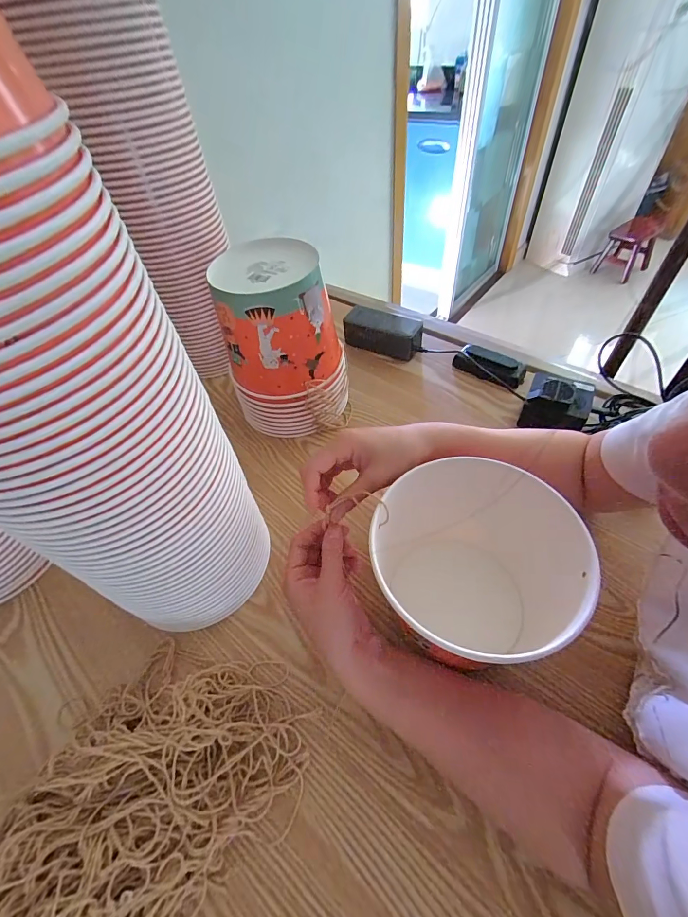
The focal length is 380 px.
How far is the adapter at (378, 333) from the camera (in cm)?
63.3
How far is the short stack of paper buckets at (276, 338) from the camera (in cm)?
50.5
